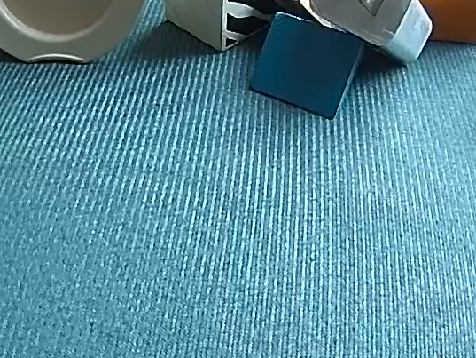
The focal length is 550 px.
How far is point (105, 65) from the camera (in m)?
0.178
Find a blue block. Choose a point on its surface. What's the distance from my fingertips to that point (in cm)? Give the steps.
Where the fingertips would meet: at (186, 353), depth: about 13.1 cm
Blue block: at (308, 65), depth: about 16.1 cm
Ahead = object depth - fingertip depth = 16.1 - 13.1 = 3.0 cm
Right of the fingertips: about 3.8 cm
Down from the fingertips: about -8.0 cm
Total distance = sqrt(ahead^2 + right^2 + down^2) = sqrt(3.0^2 + 3.8^2 + (-8.0)^2) = 9.4 cm
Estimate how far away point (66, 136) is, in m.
0.158
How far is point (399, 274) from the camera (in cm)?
12.8
